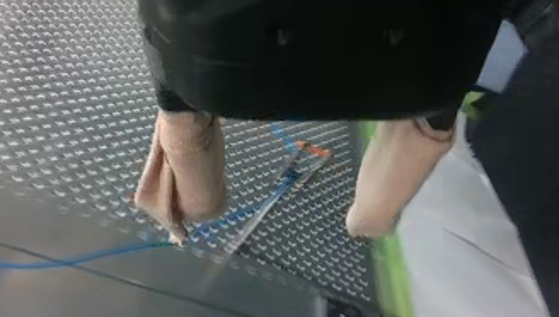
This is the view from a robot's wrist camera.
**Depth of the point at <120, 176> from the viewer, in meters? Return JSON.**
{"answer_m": 0.543}

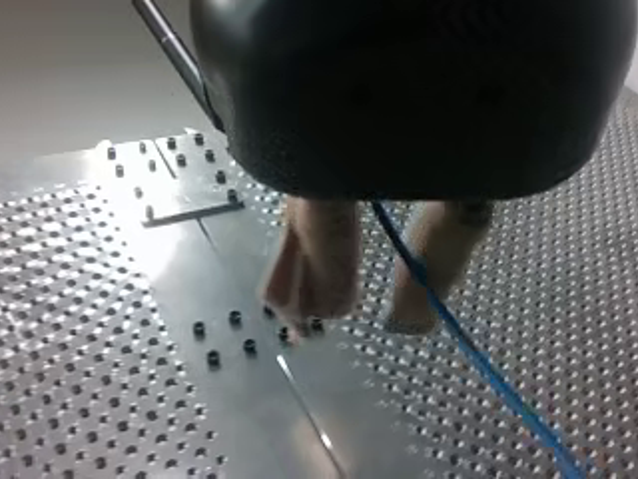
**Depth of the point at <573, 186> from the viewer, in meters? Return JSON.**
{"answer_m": 0.703}

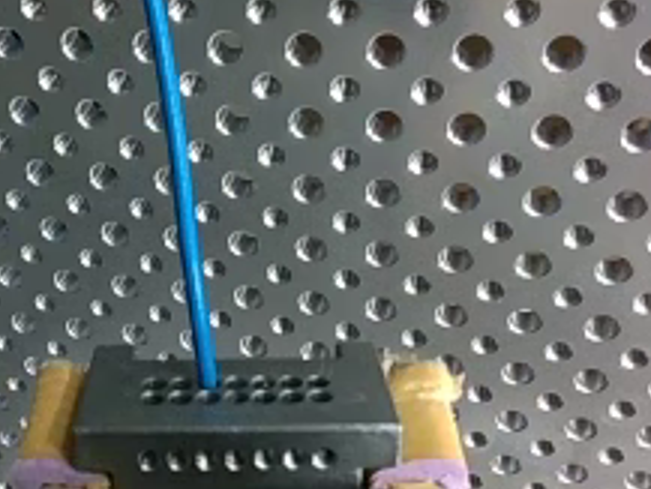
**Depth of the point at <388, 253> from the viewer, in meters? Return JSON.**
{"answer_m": 0.259}

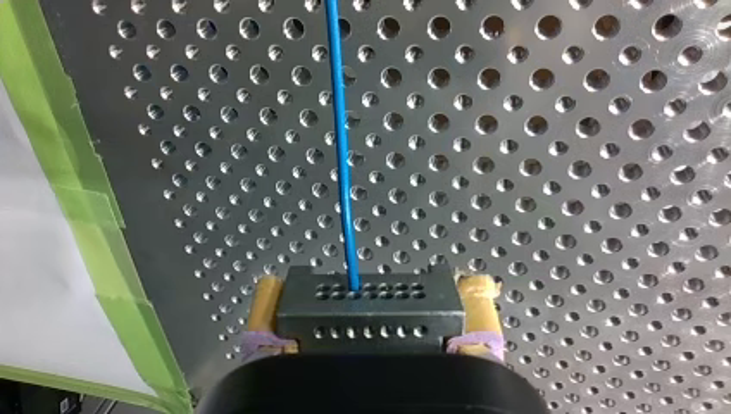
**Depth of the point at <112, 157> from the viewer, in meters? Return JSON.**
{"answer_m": 0.283}

